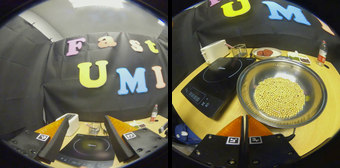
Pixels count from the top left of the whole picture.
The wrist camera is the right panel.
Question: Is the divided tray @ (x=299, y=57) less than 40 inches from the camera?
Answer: yes

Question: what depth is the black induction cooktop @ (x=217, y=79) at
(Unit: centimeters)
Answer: 26.2

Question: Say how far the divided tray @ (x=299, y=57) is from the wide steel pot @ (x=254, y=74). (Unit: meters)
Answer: 0.404

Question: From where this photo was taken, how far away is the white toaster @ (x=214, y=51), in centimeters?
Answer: 43.1

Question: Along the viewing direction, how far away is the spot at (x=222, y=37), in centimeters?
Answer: 60.0

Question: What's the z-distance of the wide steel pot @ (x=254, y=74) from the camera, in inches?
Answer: 10.6

